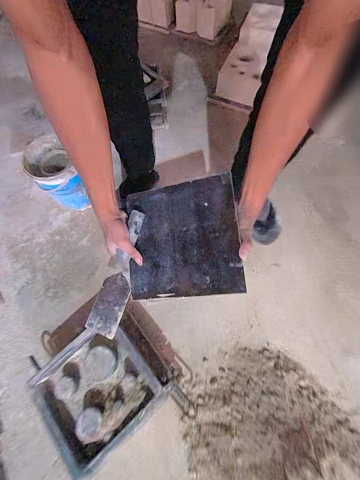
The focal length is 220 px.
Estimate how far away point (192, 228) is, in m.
0.447
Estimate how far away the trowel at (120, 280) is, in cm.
46.7
